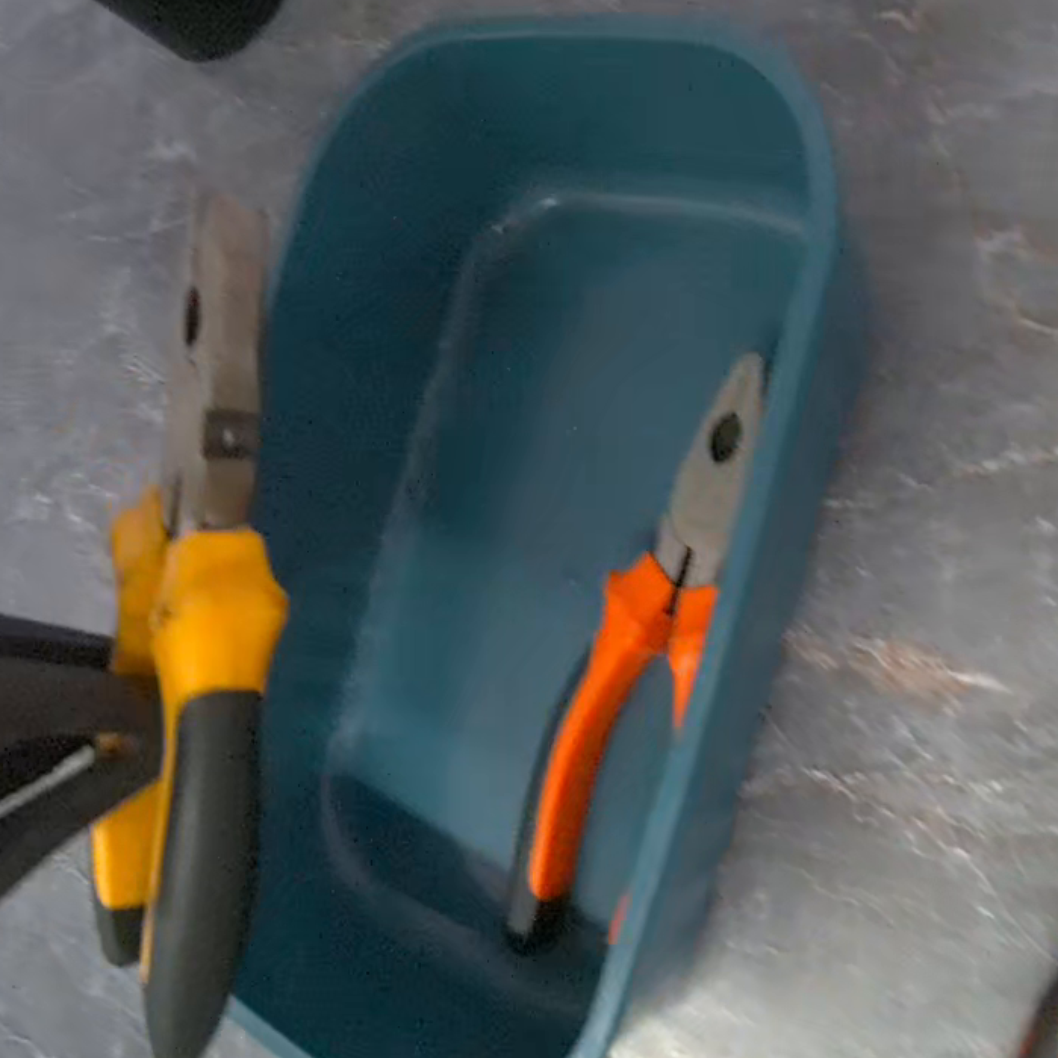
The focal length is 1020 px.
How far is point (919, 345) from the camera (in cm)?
26.1
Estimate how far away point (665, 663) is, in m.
0.281
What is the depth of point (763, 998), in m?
0.260
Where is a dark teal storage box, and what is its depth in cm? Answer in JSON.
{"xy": [566, 223], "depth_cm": 31.5}
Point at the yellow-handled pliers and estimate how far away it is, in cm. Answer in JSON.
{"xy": [203, 607], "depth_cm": 18.2}
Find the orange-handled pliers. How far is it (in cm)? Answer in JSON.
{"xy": [657, 601], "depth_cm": 26.4}
